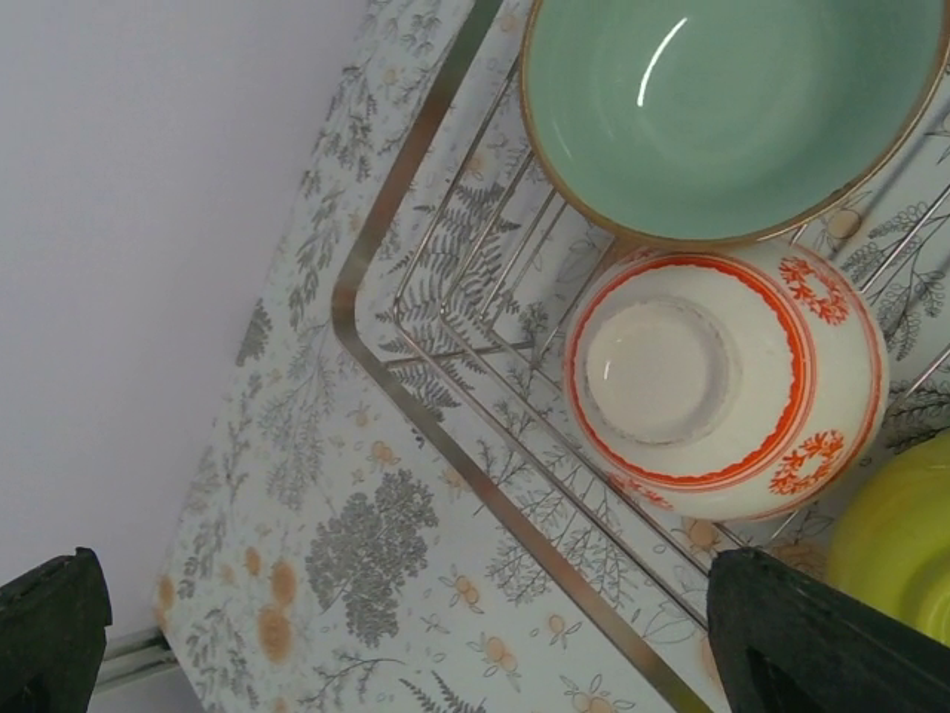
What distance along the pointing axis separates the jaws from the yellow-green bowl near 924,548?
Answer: 63 millimetres.
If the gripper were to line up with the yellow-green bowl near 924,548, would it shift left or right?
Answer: Right.
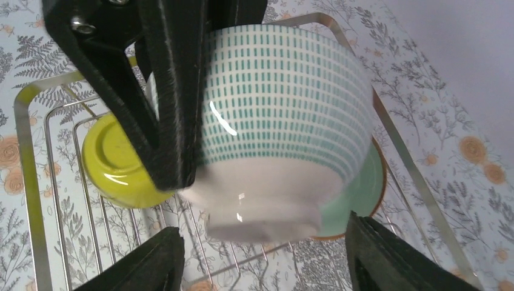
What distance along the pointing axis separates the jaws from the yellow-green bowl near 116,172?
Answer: 131 millimetres.
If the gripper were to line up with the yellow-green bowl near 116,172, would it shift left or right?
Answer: Left.
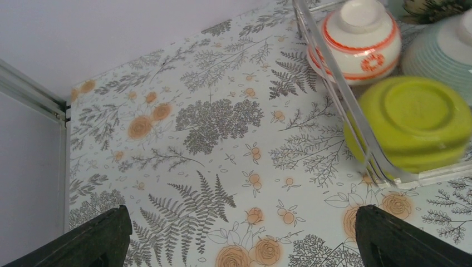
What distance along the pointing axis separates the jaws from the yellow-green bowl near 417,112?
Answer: 138 millimetres.
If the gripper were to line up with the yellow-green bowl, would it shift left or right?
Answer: Right.
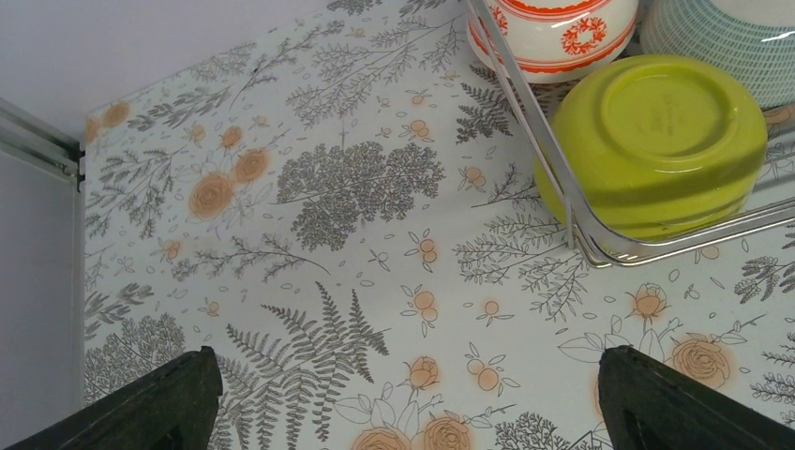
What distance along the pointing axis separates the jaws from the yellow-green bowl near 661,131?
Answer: 122 millimetres.
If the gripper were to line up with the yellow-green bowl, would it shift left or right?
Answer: Right.
